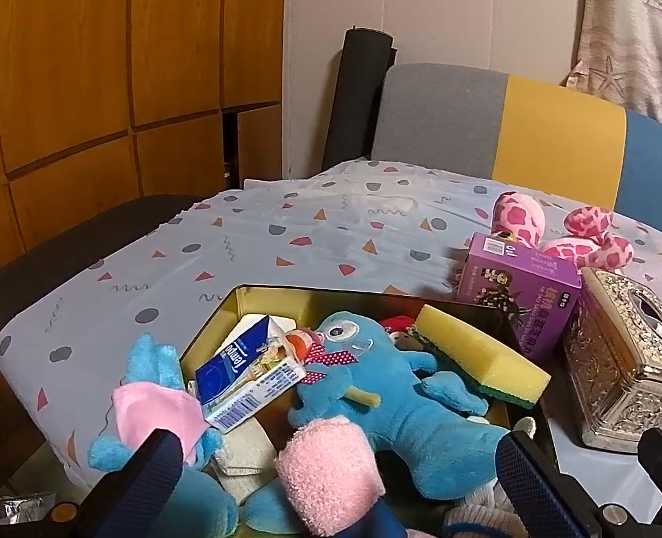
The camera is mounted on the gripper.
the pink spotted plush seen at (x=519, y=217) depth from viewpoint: 40.9 centimeters
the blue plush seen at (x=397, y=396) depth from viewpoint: 22.2 centimeters
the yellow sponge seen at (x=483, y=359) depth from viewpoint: 21.9 centimeters
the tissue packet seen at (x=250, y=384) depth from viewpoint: 22.2 centimeters
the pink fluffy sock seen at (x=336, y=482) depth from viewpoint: 15.4 centimeters
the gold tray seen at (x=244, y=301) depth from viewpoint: 38.0 centimeters
